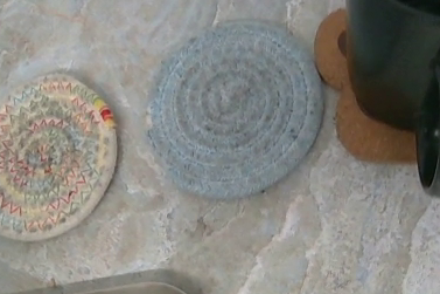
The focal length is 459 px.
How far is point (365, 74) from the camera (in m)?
0.21
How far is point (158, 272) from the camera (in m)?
0.25
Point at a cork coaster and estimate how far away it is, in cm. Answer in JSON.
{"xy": [375, 133], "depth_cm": 23.7}
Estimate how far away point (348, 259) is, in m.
0.23
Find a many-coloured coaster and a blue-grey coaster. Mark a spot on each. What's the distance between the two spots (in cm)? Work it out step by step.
Many-coloured coaster: at (40, 157), depth ≈ 28.0 cm
Blue-grey coaster: at (235, 108), depth ≈ 26.0 cm
Difference across the image ≈ 12.3 cm
Depth difference = 28.0 - 26.0 = 2.0 cm
Straight-line distance = sqrt(difference across the image^2 + depth difference^2) = sqrt(12.3^2 + 2.0^2) = 12.5 cm
